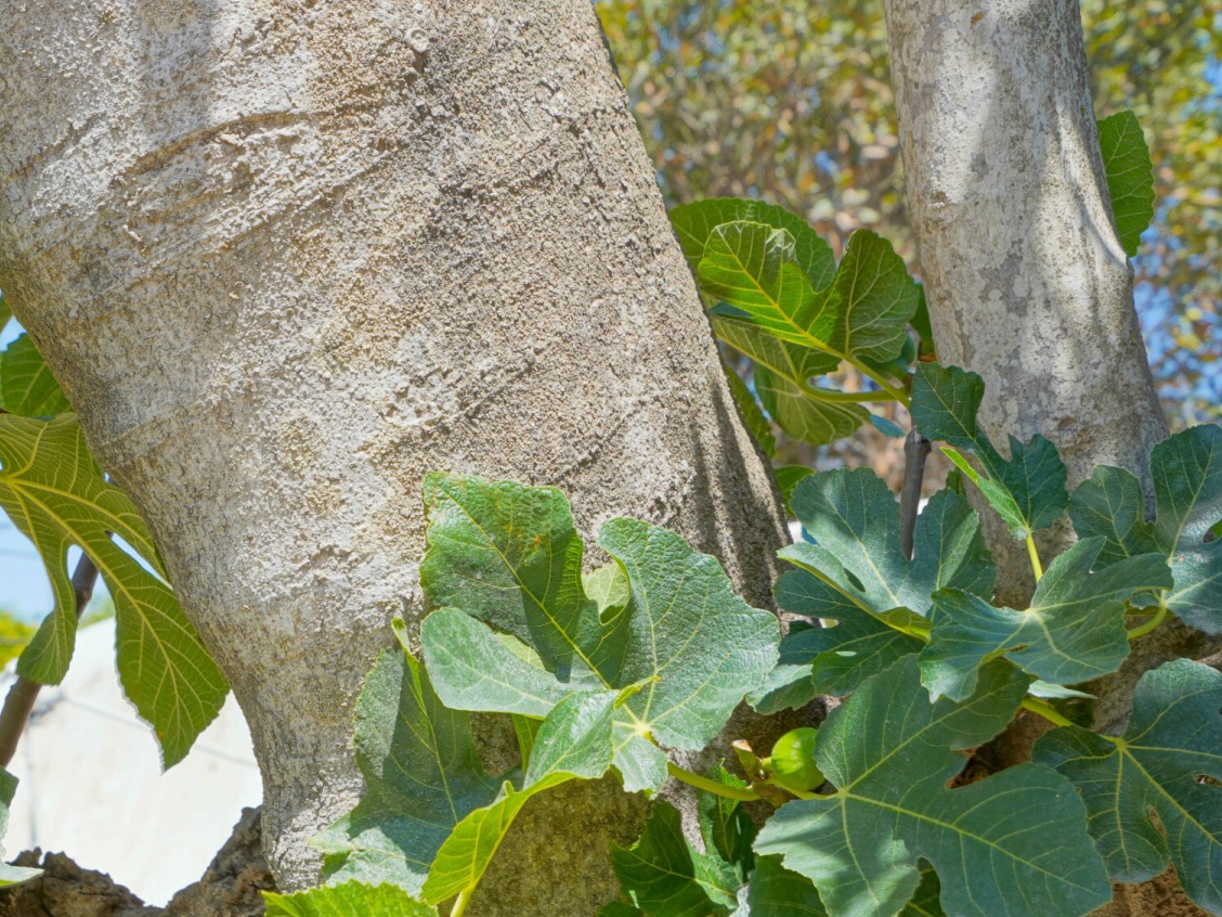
[request] From this vantage point, how far off is the dark green leaf at (x=937, y=823)? Answer in centimeters. Spell it out.
[reply] eighty-eight centimetres
[request] Report the depth value at the spot at pixel (x=694, y=506). Answer in centimeters. Spell it out.
[reply] one hundred three centimetres
[request] Is the camera more than 60 centimetres away from the spot at pixel (x=382, y=340)?
[reply] yes
